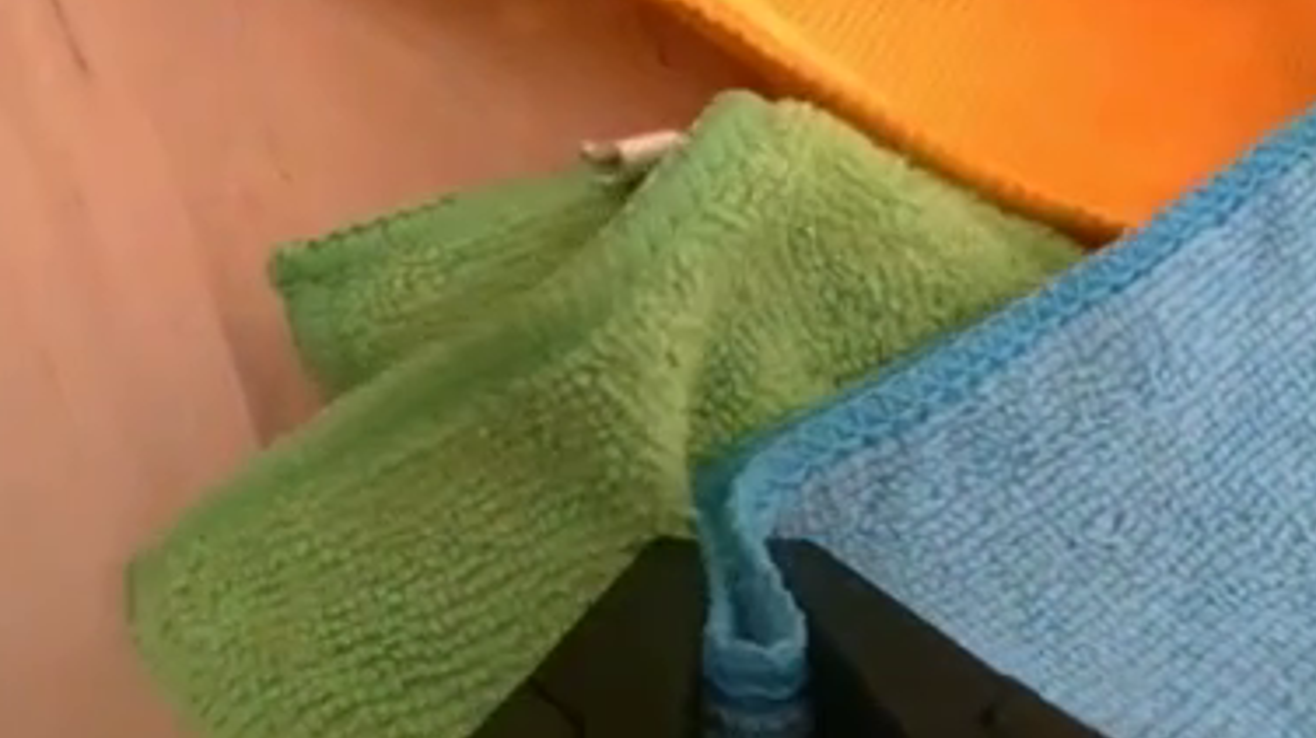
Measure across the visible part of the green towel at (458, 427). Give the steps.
Real span ≈ 9.0 cm
Endpoints: (151, 670), (842, 126)
Span in pixels = sqrt((842 - 151)^2 + (670 - 126)^2) = 879 px
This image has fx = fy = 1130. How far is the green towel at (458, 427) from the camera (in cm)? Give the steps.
Distance from the camera = focal length * real span / span in pixels = 1130 * 9.0 / 879 = 11.6 cm
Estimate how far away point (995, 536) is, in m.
0.115
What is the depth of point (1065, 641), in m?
0.115
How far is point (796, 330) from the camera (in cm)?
11.7
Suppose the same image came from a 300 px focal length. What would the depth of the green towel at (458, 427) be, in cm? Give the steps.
Distance from the camera = focal length * real span / span in pixels = 300 * 9.0 / 879 = 3.1 cm
